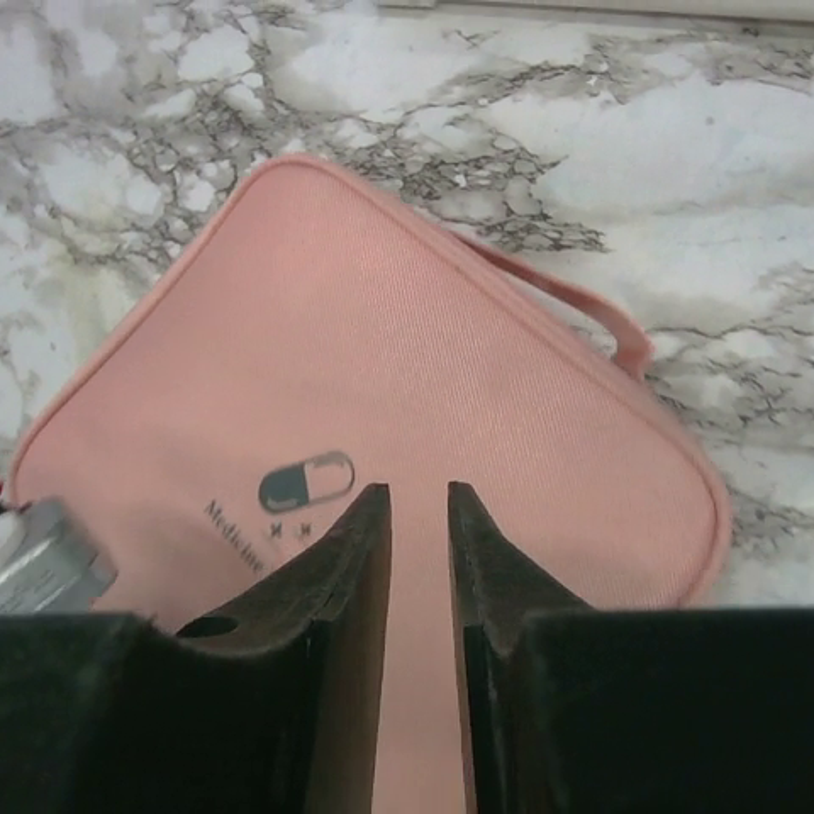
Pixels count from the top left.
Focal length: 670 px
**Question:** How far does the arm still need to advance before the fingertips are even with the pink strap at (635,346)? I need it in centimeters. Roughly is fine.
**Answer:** 15 cm along the approach axis.

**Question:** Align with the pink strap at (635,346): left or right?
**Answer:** My answer: right.

